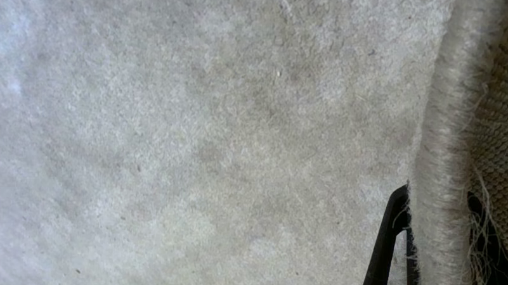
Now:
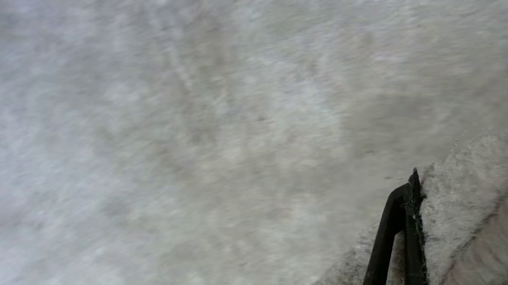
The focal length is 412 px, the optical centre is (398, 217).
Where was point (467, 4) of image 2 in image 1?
out of view
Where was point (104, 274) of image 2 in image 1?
[197, 220]
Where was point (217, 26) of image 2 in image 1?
out of view
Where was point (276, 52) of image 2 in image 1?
out of view
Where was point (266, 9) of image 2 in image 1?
out of view
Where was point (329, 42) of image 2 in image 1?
out of view
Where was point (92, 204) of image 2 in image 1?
[185, 148]
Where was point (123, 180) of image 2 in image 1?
[216, 123]
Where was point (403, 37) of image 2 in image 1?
out of view
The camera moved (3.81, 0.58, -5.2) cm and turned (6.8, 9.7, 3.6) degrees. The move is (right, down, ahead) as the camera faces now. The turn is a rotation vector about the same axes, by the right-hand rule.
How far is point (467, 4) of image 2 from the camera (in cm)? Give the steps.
Same point in image 1: out of view, so can't triangulate
Estimated depth ≈ 25.0 cm
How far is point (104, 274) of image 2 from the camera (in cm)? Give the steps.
Same point in image 1: (197, 220)
Lens distortion: too large to triangulate
Estimated depth ≈ 42.6 cm
